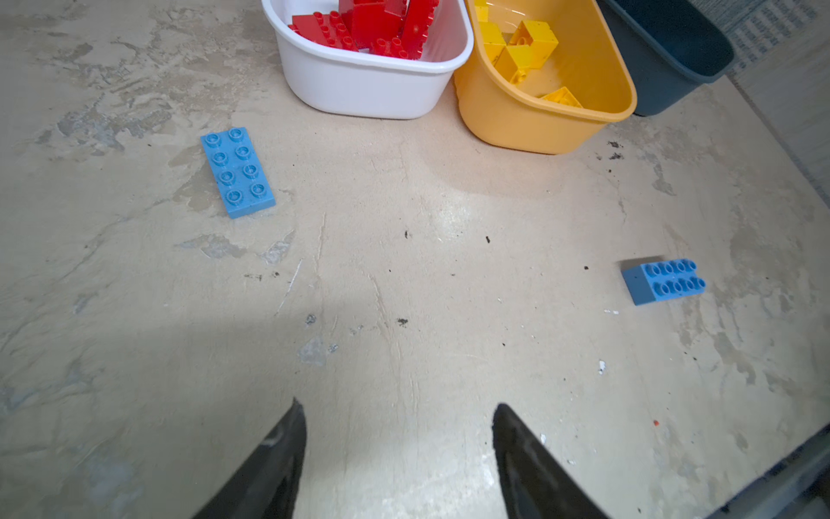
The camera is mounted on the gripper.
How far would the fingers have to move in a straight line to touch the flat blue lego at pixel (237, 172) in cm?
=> 19.2 cm.
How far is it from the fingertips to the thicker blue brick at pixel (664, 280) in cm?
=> 29.1 cm.
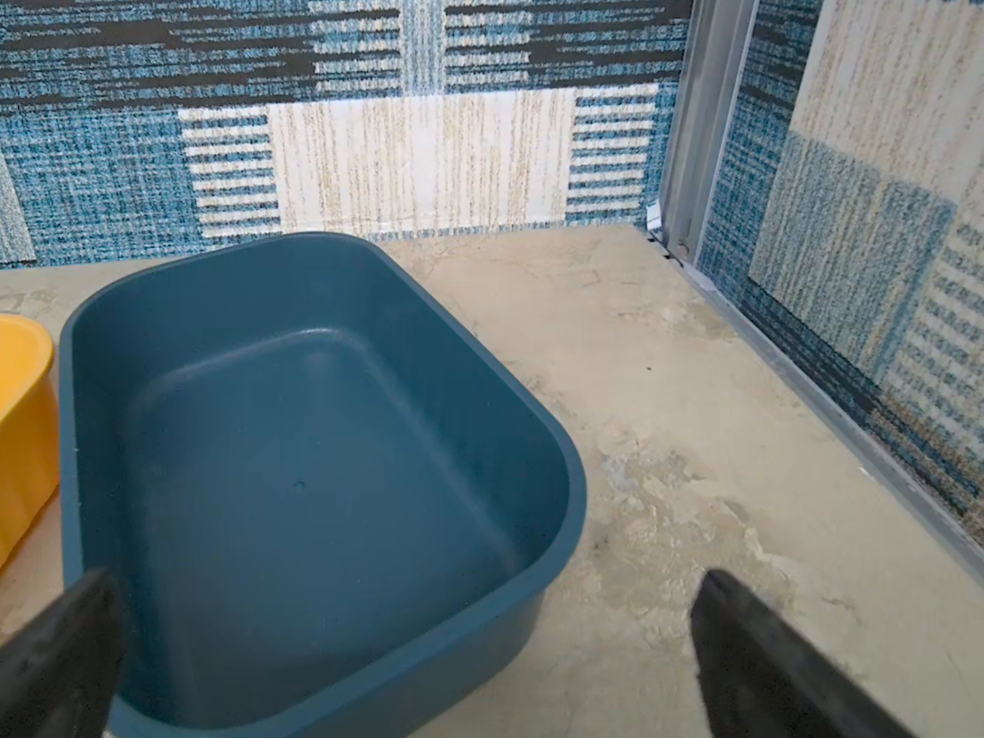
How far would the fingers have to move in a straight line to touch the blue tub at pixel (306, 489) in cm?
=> 18.6 cm.
